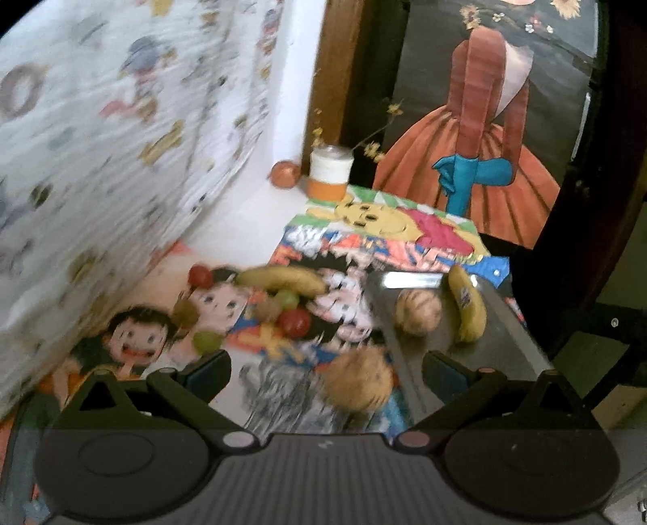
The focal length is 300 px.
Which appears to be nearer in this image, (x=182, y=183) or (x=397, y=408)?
(x=397, y=408)

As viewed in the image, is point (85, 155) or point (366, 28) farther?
point (366, 28)

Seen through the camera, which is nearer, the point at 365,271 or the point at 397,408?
the point at 397,408

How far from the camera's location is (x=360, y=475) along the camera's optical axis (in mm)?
48

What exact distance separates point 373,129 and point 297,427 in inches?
31.80

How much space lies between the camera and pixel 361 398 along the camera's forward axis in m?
0.209

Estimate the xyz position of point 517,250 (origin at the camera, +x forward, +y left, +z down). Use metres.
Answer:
(0.878, -0.657, -0.100)

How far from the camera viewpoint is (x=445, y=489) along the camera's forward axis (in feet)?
0.135

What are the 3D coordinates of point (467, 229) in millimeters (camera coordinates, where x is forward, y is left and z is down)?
(620, -320, -112)

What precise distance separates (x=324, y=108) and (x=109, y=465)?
0.684 metres

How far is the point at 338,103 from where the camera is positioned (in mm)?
572

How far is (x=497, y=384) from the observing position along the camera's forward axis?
79 mm

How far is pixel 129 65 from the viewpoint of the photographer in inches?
6.18

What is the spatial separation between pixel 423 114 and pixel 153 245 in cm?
76.7

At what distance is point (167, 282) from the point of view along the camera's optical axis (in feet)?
1.046

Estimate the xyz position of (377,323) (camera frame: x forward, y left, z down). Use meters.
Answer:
(0.332, -0.057, 0.049)

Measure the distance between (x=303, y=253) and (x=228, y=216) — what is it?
0.161 metres

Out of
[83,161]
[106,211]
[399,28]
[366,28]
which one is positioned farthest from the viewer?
[399,28]

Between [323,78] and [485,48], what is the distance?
0.500 m

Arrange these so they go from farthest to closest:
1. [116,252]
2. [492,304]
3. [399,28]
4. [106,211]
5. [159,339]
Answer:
[399,28], [492,304], [159,339], [116,252], [106,211]

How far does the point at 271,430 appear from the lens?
20.7 centimetres

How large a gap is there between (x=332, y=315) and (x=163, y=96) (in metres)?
0.294

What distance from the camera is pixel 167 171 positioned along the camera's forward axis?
27.2 cm
